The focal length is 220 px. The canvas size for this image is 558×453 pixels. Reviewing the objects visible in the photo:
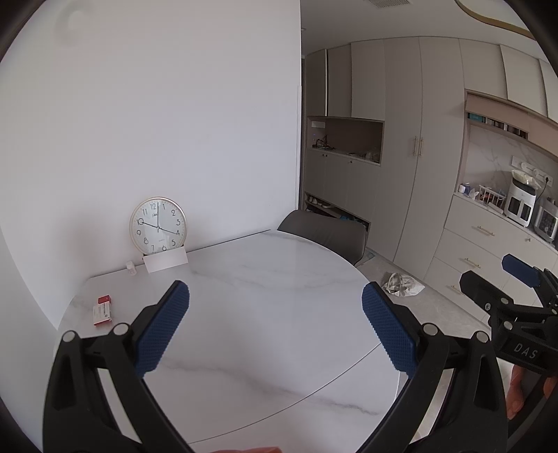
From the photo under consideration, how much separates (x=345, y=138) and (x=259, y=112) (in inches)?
75.54

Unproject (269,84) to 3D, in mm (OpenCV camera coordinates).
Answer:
(-30, -638, 822)

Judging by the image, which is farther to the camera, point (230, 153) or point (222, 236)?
point (222, 236)

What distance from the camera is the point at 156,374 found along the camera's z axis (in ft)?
1.365

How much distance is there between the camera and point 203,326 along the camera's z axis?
0.592 metres

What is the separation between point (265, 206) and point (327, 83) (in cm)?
199.2

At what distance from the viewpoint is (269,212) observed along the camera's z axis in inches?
44.64

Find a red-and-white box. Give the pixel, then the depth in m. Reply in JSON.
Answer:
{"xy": [103, 314], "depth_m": 0.535}

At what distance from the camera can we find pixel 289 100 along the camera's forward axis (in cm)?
90.7

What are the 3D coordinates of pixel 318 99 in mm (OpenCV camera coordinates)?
(525, -1579, 2306)

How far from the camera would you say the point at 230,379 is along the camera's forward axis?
43.9 centimetres

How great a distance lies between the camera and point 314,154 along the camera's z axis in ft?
8.872

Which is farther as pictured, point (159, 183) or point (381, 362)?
point (159, 183)

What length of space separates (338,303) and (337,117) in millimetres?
2180

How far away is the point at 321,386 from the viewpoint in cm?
42.1

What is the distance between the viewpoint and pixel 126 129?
1.999 ft

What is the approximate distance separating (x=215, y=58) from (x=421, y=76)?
1.647 m

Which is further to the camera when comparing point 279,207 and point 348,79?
point 348,79

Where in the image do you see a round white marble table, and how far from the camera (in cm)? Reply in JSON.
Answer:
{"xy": [265, 314], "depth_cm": 65.1}
